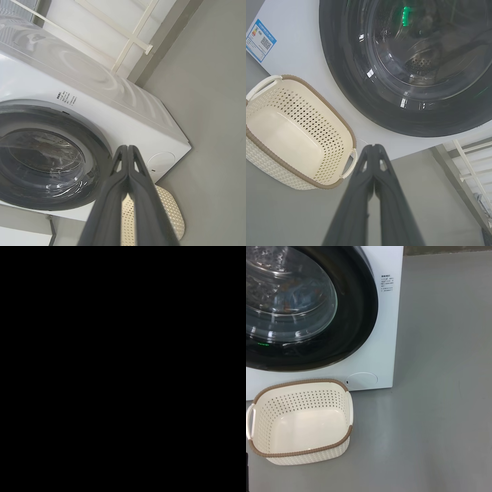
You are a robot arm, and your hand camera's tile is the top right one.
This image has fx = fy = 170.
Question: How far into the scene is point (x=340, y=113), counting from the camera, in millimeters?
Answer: 525 millimeters, roughly.

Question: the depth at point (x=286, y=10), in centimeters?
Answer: Its depth is about 38.3 centimeters.

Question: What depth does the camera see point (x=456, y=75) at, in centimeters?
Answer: About 38.7 centimeters.

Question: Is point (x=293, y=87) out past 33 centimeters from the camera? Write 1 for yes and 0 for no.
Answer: 1

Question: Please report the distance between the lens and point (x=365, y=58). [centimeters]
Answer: About 39.9 centimeters.

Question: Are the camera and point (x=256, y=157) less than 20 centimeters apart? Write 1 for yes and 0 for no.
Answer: 0

